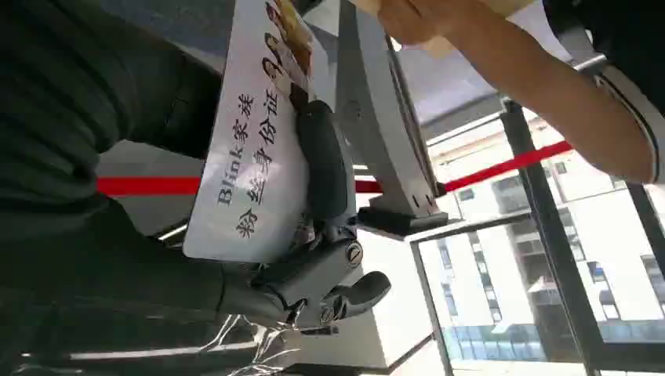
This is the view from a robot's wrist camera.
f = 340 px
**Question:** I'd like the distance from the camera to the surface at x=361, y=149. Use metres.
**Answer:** 1.43 m.

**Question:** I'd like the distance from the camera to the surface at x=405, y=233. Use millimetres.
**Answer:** 1143 mm.

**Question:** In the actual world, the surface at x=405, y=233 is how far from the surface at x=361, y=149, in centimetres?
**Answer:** 45 cm.

